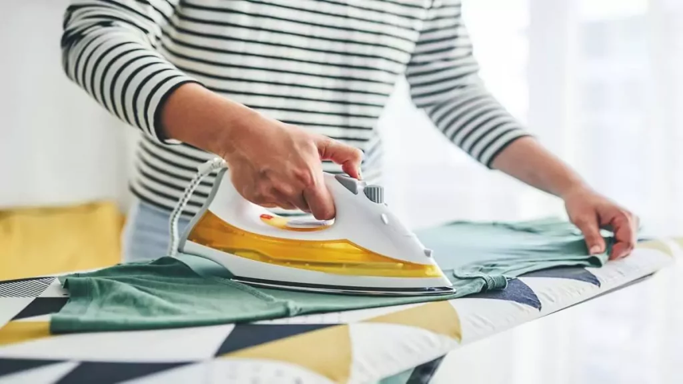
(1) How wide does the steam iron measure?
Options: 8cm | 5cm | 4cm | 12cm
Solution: 12cm
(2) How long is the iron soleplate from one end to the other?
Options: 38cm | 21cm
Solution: 21cm
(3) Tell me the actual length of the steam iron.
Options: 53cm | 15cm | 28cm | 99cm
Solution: 28cm
